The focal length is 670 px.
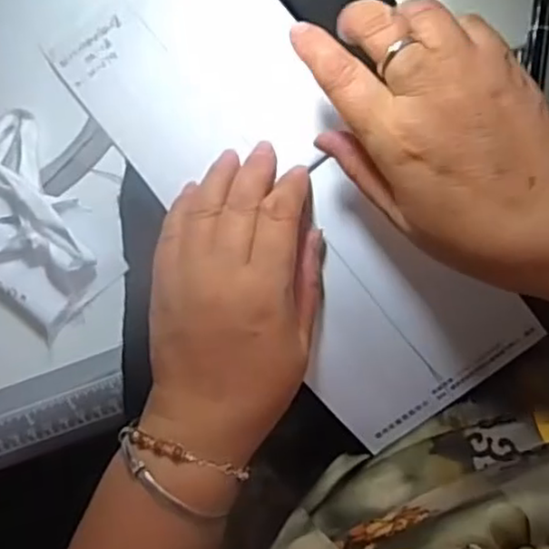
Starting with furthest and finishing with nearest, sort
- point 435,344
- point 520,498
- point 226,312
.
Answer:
1. point 435,344
2. point 226,312
3. point 520,498

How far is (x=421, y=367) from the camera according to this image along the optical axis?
0.372 metres

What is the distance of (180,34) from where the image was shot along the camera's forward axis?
0.382m

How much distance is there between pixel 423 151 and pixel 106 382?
21.9cm

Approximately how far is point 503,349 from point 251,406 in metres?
0.146

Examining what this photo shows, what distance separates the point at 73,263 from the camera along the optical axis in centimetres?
36.3

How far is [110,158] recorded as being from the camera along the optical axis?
1.268 ft

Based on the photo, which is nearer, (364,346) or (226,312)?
(226,312)

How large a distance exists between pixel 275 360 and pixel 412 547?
0.342 feet

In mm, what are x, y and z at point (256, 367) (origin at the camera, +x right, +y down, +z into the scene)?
(-8, 44, 318)

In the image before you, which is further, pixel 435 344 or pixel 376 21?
pixel 435 344

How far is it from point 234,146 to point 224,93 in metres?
0.032

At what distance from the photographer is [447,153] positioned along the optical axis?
26.5 cm

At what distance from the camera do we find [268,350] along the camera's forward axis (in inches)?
12.53

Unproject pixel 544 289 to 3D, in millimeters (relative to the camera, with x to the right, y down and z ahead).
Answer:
(112, 6, 275)

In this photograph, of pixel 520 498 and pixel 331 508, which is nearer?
pixel 520 498

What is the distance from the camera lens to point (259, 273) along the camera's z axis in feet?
1.032

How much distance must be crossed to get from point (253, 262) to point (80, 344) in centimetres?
12.5

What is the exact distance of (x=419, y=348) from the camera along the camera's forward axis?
1.213 ft

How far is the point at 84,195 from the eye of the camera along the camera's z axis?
387 mm

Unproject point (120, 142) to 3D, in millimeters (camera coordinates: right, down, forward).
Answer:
(-88, -76, 386)

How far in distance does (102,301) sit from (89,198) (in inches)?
2.35

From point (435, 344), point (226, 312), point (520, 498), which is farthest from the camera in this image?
point (435, 344)
